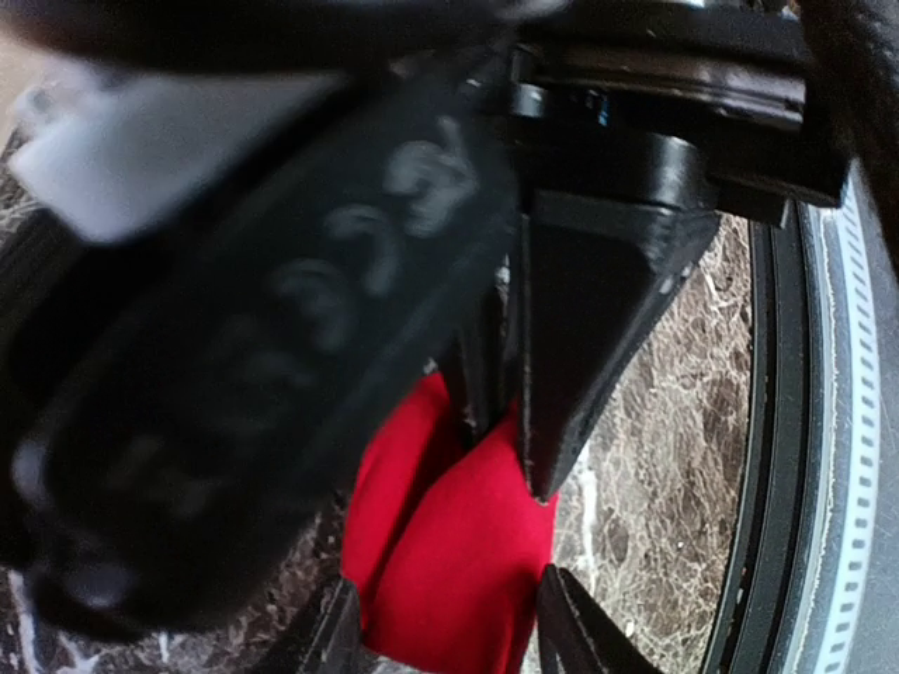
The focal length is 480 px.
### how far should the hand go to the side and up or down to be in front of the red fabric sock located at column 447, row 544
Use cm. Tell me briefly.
Move 0.0 cm left and 0.7 cm up.

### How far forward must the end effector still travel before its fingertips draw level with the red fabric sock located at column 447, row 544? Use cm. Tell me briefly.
0.7 cm.

